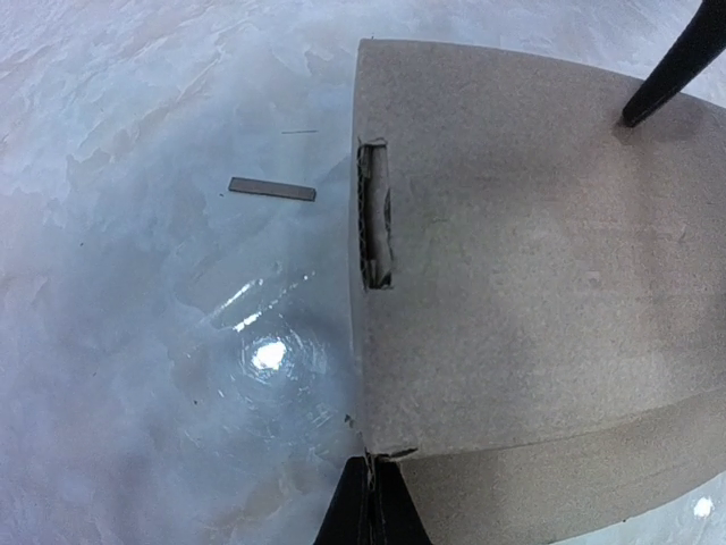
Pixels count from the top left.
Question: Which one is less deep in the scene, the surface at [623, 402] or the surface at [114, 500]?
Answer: surface at [623, 402]

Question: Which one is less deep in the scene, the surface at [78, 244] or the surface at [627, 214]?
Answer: surface at [627, 214]

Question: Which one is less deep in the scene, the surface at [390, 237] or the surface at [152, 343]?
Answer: surface at [390, 237]

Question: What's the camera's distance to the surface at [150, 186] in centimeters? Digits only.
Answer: 13

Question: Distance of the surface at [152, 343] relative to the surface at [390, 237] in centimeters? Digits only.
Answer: 9

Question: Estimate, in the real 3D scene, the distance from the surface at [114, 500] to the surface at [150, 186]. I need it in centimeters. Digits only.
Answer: 11

